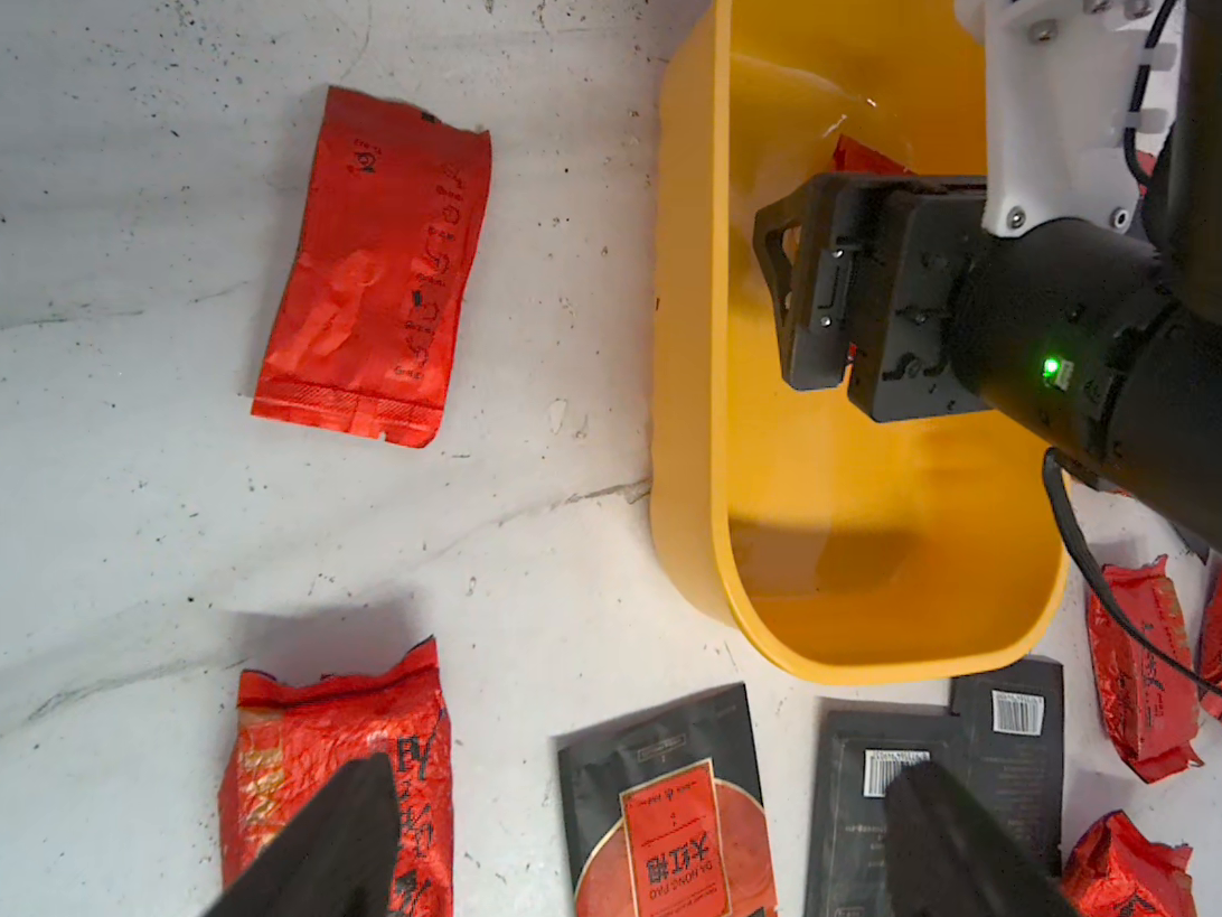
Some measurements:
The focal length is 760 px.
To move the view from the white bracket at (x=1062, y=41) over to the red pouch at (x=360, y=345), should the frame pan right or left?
left

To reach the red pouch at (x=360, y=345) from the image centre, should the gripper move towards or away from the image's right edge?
away from

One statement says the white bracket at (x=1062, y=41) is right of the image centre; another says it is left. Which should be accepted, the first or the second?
the first

